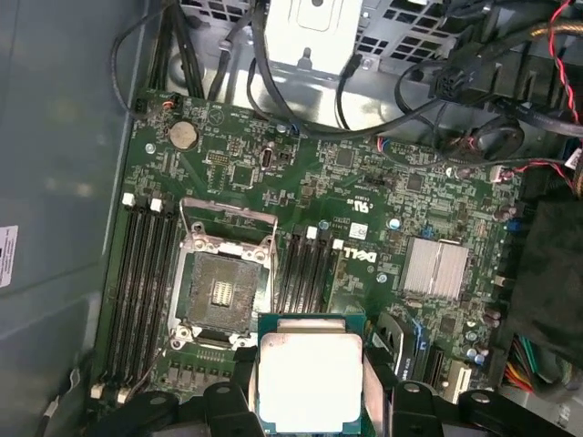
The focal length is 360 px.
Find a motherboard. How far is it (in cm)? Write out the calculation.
Position in the image: (248, 218)
Endpoints: (112, 243), (487, 304)
Size in pixels = sqrt((487 - 112)**2 + (304 - 243)**2) = 380 px
True size ~ 30.3 cm
Depth = focal length * true size / size in pixels = 360 * 30.3 / 380 = 28.7 cm
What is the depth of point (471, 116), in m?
0.27
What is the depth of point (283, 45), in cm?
19.2
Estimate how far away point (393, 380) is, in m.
0.12
